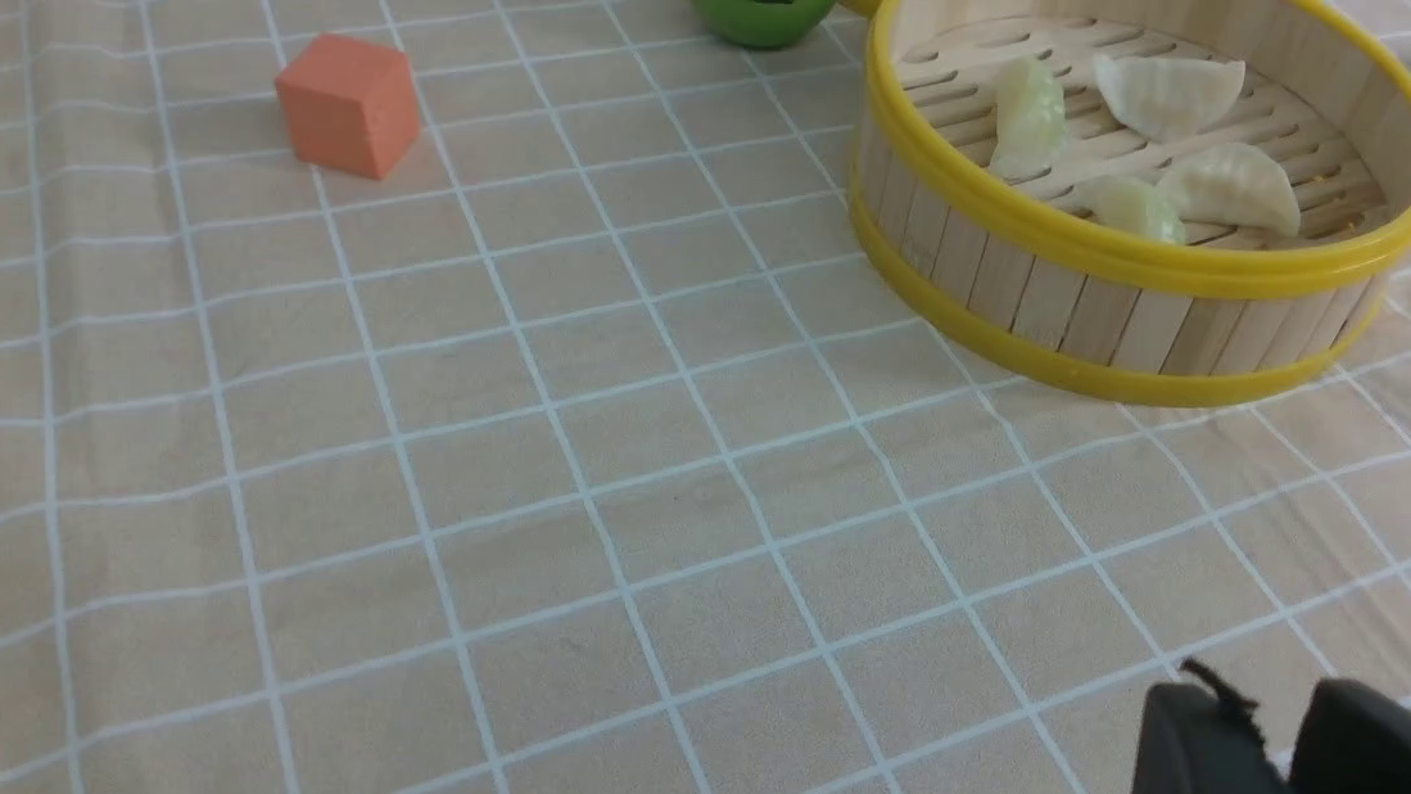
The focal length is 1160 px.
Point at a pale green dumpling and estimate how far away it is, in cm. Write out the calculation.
Pixel: (1030, 111)
Edges: (1025, 177), (1034, 60)
Span in the image = sqrt((1034 - 1025)^2 + (177 - 60)^2) = 117 px
Real span: about 4.6 cm
Depth = focal length * real span / span in the image = 1160 * 4.6 / 117 = 45.6 cm
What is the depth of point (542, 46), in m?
0.514
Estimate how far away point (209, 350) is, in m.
0.381
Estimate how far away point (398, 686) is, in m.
0.315
